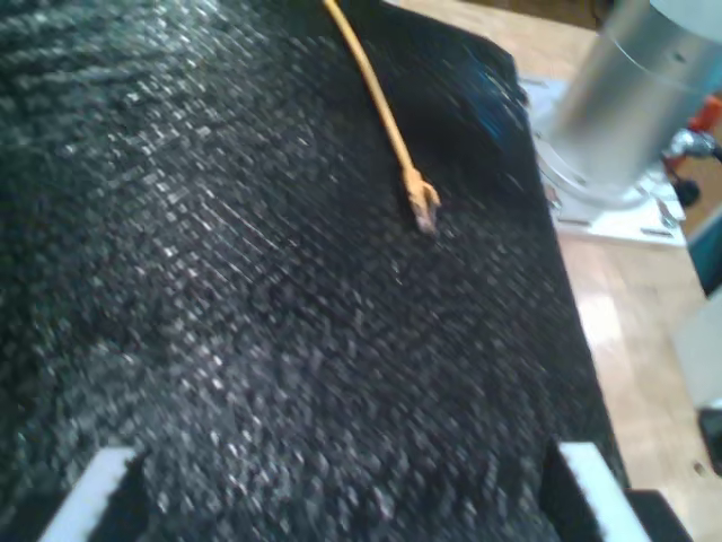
### What distance is pixel [548, 228] from the camera at? Give it in inches. Round it.
16 inches

### Measure the straight-line distance from pixel [648, 122] to pixel [495, 131]. Give it in inches. Round it.
5 inches

### Is pixel [452, 481] at a shallower depth than pixel [495, 131]?
yes

